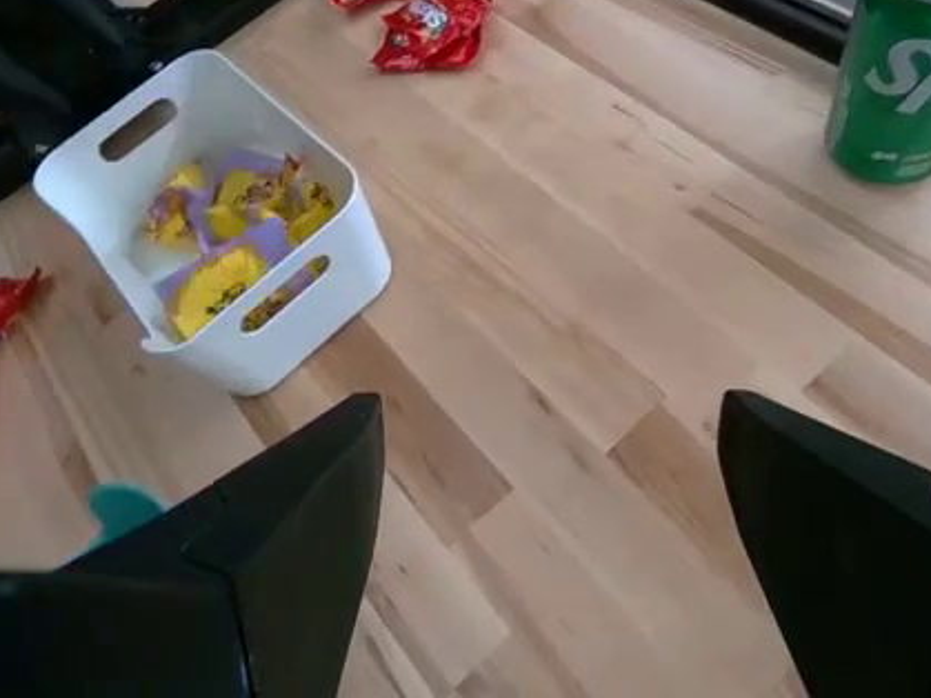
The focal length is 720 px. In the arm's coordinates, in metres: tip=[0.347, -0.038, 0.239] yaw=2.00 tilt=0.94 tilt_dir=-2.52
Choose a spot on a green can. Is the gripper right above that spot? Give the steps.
Green can: pixel (925, 50)
Going straight down, the gripper lands at: (663, 632)
Offset right in the picture ~ 0.144 m
Offset up in the picture ~ 0.216 m
Picture right, in the arm's axes = (cos(yaw), sin(yaw)) = (cos(2.00), sin(2.00)) = (-0.416, 0.909)
Picture up, in the arm's axes = (-sin(yaw), cos(yaw)) = (-0.909, -0.416)
Move = offset right * picture right + offset up * picture up = 0.144 * (-0.416, 0.909) + 0.216 * (-0.909, -0.416) = (-0.256, 0.041) m
New position = tip + move = (0.347, -0.038) + (-0.256, 0.041) = (0.091, 0.003) m
Length of the move = sqrt((-0.256)**2 + 0.041**2) = 0.259 m
Lined up (within 0.02 m)? 0.259 >= 0.02, so no
